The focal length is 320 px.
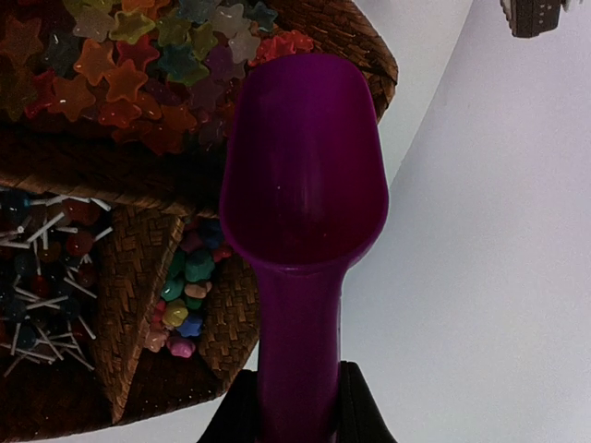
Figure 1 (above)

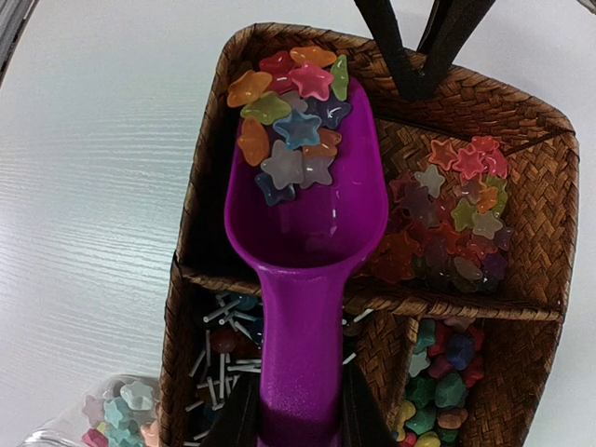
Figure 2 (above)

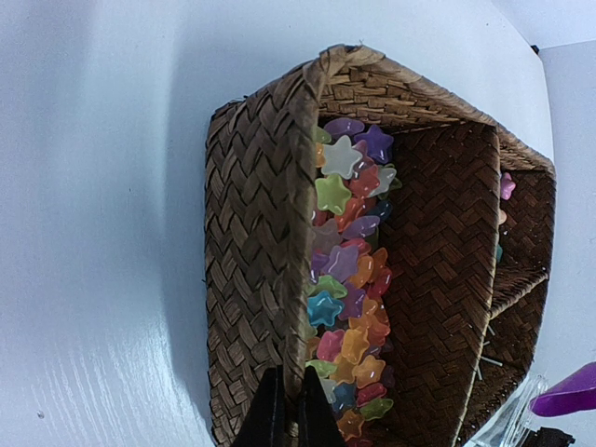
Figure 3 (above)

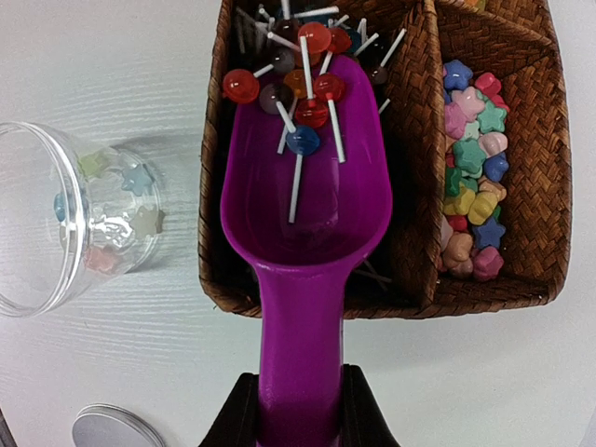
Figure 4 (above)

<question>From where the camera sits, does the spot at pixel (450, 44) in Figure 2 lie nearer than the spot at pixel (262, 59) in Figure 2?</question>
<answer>Yes</answer>
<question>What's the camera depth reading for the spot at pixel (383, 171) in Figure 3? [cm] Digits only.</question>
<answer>15.8</answer>
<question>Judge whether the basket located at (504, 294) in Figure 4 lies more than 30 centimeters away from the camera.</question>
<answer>No</answer>
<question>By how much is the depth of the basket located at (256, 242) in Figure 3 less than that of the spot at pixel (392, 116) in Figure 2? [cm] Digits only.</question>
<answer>8.8</answer>
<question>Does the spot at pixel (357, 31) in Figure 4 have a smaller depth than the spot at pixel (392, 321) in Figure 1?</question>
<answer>Yes</answer>
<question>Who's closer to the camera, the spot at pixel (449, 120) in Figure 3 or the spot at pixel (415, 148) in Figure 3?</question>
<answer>spot at pixel (449, 120) in Figure 3</answer>
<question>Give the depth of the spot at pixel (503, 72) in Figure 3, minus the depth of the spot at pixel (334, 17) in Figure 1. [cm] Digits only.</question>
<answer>18.3</answer>
